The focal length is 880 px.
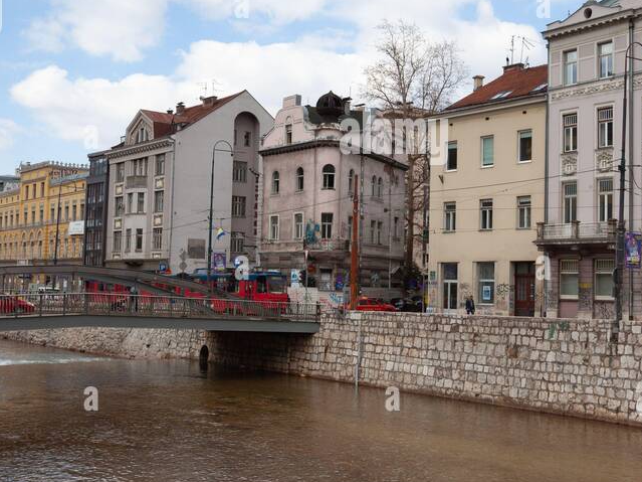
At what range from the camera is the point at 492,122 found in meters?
48.4

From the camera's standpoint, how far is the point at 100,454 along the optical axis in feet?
87.7

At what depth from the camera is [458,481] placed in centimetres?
2292

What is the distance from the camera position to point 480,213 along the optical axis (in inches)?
1912

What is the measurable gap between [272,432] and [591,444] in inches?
407

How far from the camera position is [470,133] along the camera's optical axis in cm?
4971

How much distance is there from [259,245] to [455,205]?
2092cm

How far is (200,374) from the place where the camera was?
47.5 metres

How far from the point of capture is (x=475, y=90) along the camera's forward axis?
56572 mm

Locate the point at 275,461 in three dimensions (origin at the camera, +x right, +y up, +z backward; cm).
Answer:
(-123, -615, -2549)

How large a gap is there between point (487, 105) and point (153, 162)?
35134 millimetres

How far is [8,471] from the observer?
80.9 feet

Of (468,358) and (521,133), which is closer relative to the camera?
(468,358)

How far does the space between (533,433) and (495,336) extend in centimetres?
667

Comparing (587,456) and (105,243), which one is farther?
(105,243)

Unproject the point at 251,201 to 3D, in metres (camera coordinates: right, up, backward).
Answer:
(-5.69, 3.31, -74.10)

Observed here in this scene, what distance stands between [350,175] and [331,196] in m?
2.39

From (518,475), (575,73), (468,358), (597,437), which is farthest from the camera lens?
(575,73)

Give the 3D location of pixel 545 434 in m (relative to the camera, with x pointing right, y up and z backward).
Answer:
(7.42, -6.37, -29.20)

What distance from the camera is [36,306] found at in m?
38.1

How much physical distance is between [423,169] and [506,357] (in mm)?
29382

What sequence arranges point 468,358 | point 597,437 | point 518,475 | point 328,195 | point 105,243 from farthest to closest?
point 105,243
point 328,195
point 468,358
point 597,437
point 518,475

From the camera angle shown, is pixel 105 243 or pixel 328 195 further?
pixel 105 243
